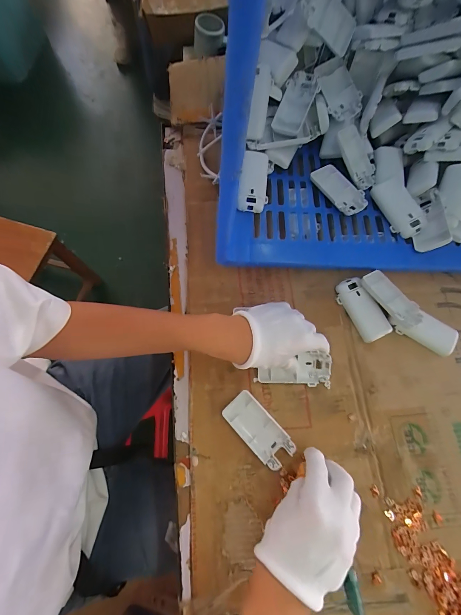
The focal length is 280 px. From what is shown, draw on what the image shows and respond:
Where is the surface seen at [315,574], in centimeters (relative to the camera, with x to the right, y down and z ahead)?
(7.3, 22.9, 24.1)

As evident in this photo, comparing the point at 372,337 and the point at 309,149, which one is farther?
the point at 309,149

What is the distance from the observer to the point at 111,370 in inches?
19.39

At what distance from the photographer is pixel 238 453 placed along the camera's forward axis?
0.360 meters

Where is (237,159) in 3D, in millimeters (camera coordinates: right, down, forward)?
(6, -126, 239)

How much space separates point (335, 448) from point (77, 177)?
1.814 meters

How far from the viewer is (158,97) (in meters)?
1.359

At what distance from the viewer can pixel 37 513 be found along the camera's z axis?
11.08 inches

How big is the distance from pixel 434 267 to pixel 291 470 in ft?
1.172

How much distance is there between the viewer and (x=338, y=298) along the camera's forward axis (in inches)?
16.55

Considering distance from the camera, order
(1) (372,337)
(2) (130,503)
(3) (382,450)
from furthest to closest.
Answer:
1. (2) (130,503)
2. (1) (372,337)
3. (3) (382,450)

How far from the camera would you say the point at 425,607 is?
306mm

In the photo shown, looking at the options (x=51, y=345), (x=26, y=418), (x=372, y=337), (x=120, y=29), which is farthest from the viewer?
(x=120, y=29)

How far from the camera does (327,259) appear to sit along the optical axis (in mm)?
415

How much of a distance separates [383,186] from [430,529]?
0.456m

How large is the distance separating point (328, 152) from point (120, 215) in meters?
1.500

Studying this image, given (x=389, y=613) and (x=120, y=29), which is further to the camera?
(x=120, y=29)

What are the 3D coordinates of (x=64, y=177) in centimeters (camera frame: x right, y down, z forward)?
(-92.6, -72.6, 157.5)

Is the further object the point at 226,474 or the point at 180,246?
the point at 180,246

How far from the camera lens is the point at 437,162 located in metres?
0.425

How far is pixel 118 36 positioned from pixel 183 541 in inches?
79.23

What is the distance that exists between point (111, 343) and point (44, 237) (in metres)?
0.697

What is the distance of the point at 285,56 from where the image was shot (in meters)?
0.404
